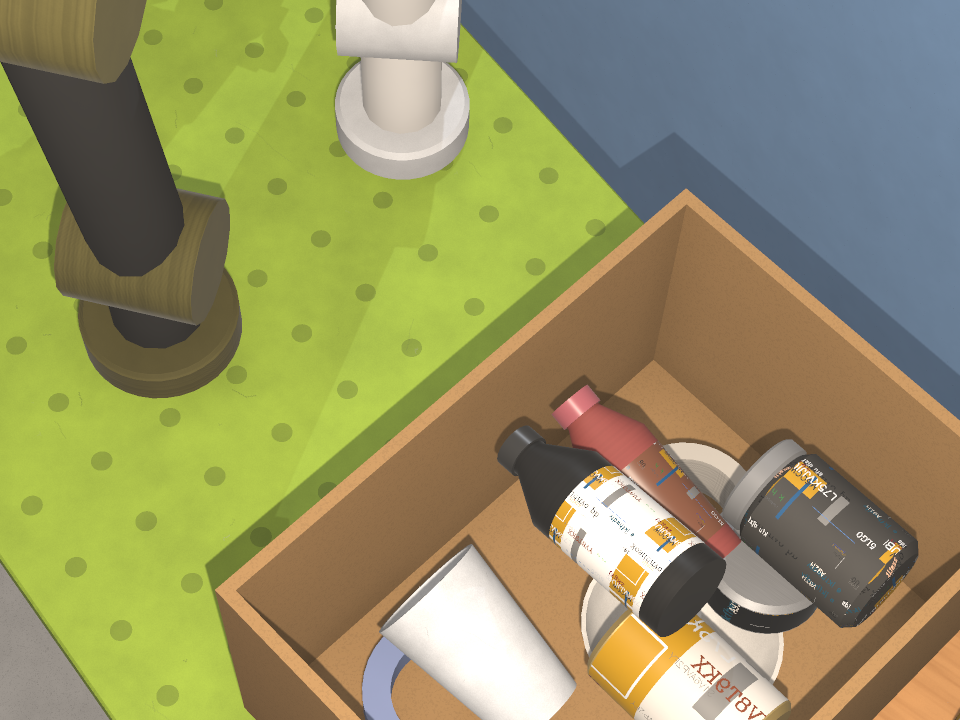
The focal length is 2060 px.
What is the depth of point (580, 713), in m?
1.391
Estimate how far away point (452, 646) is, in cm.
130.0
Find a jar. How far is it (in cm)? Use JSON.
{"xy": [820, 533], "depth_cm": 127.1}
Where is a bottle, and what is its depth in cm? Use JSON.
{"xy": [614, 531], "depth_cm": 122.3}
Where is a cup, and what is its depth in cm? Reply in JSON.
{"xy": [479, 643], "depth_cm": 130.0}
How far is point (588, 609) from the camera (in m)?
1.341
